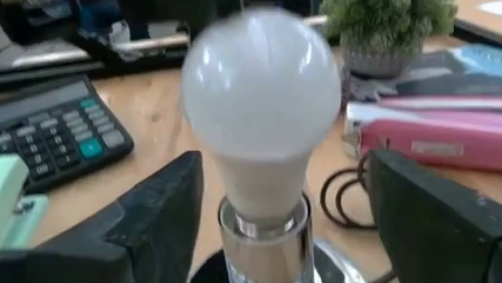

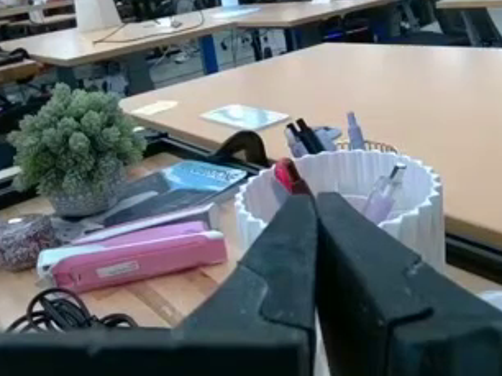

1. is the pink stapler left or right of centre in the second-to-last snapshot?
Right.
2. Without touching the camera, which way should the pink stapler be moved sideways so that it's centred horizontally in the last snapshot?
Right.
